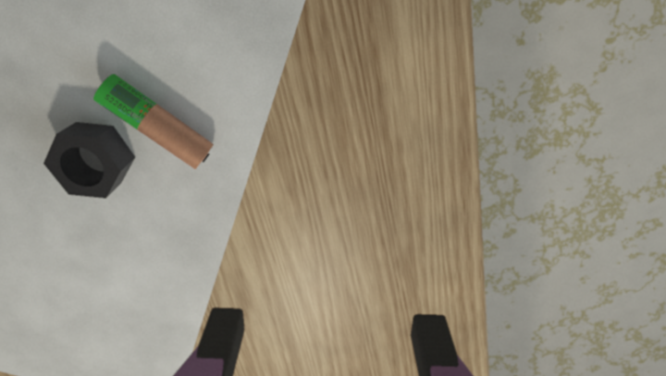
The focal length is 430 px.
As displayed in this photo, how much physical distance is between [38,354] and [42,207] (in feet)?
0.478

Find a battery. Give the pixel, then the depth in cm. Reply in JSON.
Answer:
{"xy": [153, 121], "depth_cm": 23.2}

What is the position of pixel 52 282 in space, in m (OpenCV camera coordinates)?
(-0.204, 0.068, 0.309)

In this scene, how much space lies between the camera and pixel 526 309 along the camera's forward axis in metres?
1.460

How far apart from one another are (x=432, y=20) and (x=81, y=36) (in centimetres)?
18.6

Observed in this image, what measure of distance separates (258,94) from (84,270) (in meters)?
0.185

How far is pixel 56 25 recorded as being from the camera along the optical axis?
0.226 metres

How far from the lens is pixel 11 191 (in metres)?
0.274

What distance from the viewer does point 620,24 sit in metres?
1.042

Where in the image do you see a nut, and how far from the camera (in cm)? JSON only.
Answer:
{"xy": [79, 170], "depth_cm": 25.6}

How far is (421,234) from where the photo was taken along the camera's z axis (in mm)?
284

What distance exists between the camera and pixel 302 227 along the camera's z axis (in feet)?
0.929

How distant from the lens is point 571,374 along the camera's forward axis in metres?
1.597

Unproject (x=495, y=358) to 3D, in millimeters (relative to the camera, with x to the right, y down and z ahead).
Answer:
(578, 611, 1570)

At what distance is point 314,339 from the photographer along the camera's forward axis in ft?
1.083

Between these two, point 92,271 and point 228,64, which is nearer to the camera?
point 228,64

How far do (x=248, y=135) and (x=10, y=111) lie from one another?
0.141 metres
